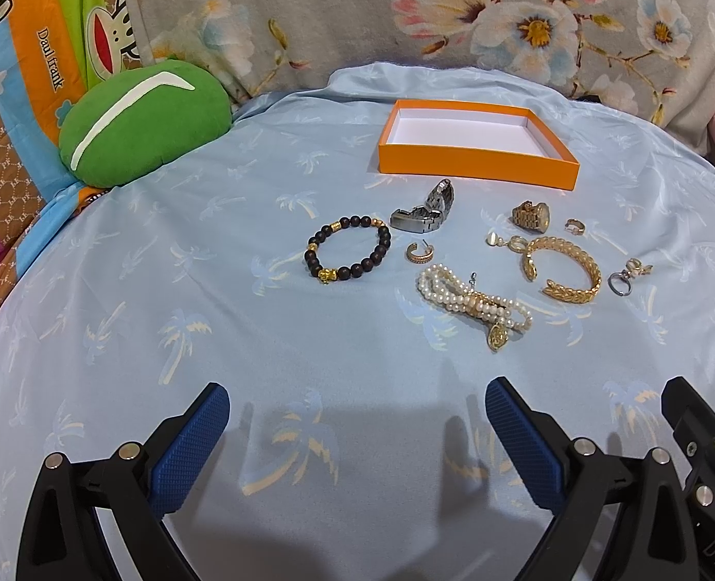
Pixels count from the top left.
Operator: distance from camera to the spot at pixel (x=212, y=524)? In centimetres, please.
Robot: 9.8
Operator: Which has the larger depth value, the spot at pixel (x=99, y=346) or the spot at pixel (x=358, y=467)?
Robot: spot at pixel (x=99, y=346)
Operator: From this vantage point, how far off is the spot at pixel (x=616, y=327)? In centimetres, please.
Robot: 14.6
